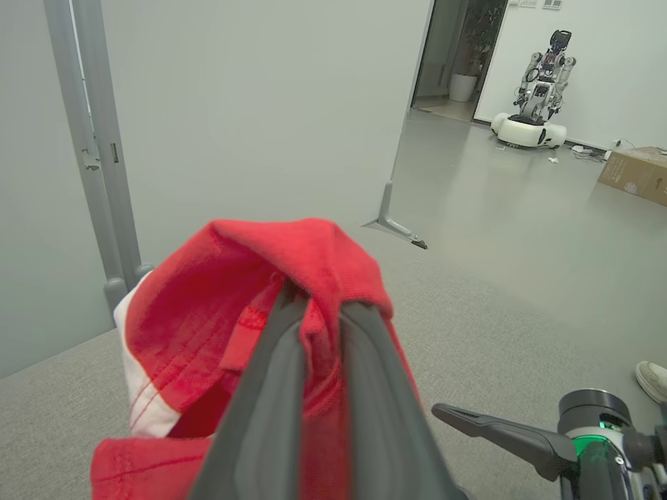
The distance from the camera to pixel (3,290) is 20 inches.
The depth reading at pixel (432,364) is 17 inches.
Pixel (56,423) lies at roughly 11 inches from the camera.
